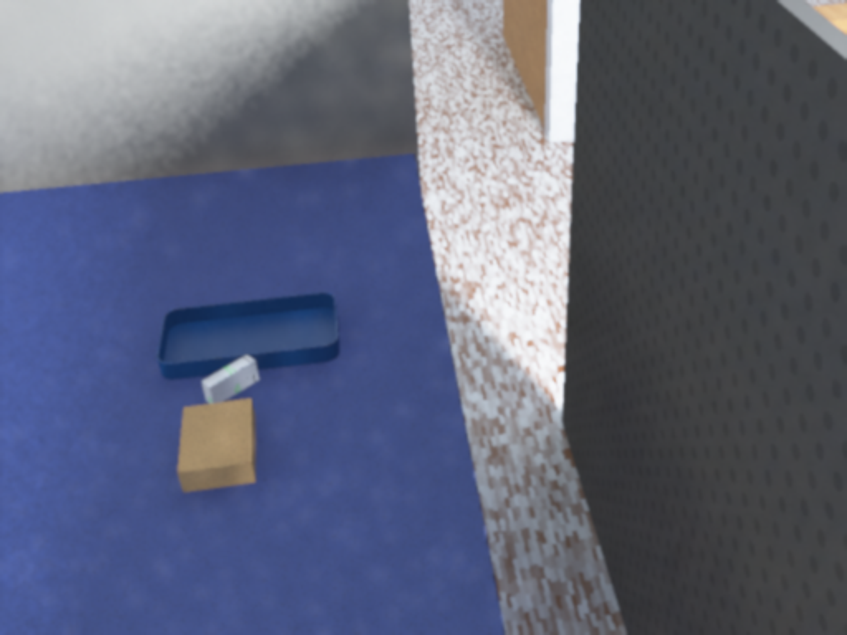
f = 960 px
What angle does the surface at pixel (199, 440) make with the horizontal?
Roughly 0 degrees.
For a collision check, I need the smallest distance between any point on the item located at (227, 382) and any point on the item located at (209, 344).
Roughly 0.006 m.
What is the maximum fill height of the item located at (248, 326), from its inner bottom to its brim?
Roughly 0.023 m.
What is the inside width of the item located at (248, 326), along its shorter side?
Roughly 0.109 m.
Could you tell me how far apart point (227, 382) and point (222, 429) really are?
Roughly 0.086 m.
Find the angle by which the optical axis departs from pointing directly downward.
Roughly 53 degrees.
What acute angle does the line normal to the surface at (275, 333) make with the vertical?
Roughly 0 degrees.
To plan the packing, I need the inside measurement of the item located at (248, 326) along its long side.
Roughly 0.213 m.
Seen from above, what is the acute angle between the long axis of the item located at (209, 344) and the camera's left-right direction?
Roughly 6 degrees.
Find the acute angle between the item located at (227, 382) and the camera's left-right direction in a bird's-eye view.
Roughly 45 degrees.
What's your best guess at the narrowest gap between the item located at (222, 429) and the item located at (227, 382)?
Roughly 0.027 m.
